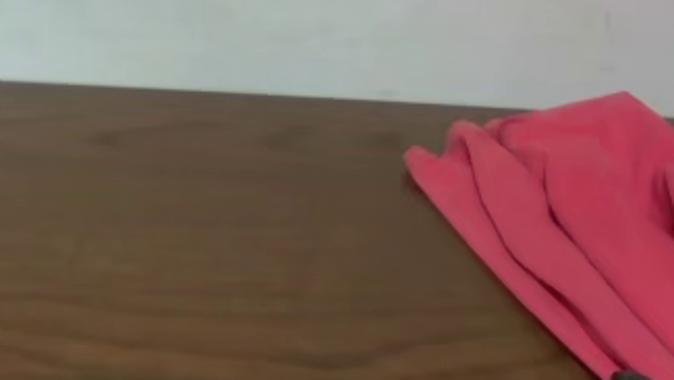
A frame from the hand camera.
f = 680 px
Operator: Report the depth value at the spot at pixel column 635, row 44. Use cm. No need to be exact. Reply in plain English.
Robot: From where the picture was taken, the spot at pixel column 635, row 44 is about 60 centimeters away.
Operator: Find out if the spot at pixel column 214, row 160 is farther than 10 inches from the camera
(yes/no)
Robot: yes
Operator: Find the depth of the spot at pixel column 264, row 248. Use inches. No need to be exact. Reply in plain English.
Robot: Along the camera's viewing axis, the spot at pixel column 264, row 248 is 16 inches out.
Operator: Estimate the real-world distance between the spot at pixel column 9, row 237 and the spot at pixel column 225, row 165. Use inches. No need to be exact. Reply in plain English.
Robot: The segment joining the spot at pixel column 9, row 237 and the spot at pixel column 225, row 165 has a length of 6 inches.
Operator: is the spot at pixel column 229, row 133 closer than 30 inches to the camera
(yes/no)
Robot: yes
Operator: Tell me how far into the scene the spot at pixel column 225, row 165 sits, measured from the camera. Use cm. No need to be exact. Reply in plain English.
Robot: The depth of the spot at pixel column 225, row 165 is 49 centimeters.
